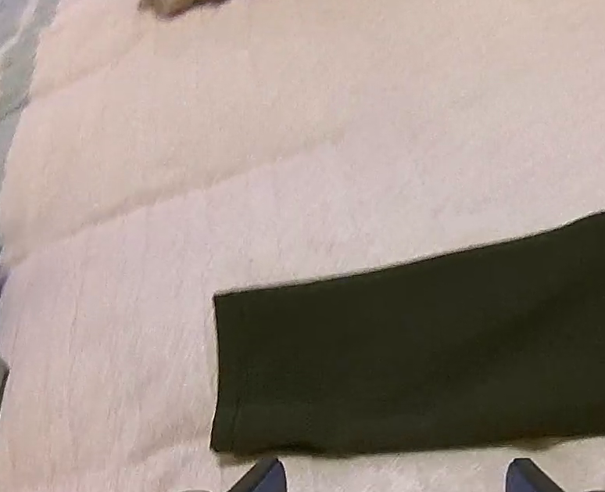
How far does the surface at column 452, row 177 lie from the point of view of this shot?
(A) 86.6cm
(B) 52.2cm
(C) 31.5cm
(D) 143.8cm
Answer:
B
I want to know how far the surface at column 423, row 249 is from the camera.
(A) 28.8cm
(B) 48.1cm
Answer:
B
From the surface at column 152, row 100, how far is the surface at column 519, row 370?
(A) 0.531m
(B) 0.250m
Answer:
A
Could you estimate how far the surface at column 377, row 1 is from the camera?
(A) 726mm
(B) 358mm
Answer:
A
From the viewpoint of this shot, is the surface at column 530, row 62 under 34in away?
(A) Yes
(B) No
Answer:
A
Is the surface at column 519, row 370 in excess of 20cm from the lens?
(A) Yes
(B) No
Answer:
A
